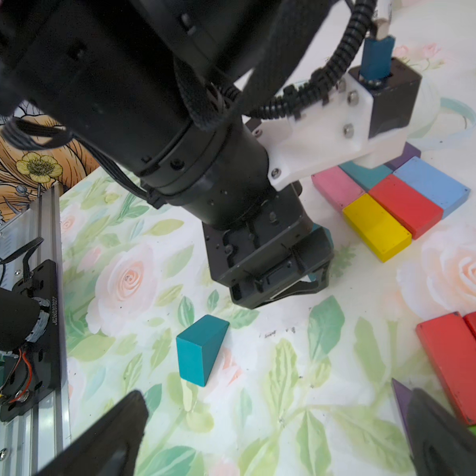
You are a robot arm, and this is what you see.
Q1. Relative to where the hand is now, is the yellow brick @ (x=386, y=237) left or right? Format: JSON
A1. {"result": "right"}

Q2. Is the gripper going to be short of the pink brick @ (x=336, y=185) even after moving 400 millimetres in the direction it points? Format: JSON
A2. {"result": false}

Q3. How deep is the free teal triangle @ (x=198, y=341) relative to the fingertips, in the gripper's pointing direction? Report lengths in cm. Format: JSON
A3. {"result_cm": 11.1}

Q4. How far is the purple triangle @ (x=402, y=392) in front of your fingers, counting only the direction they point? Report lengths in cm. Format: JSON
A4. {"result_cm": 5.8}

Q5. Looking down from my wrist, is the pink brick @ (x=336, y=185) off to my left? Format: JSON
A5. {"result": false}

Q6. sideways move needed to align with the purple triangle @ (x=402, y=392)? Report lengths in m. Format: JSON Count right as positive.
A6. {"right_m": 0.084}

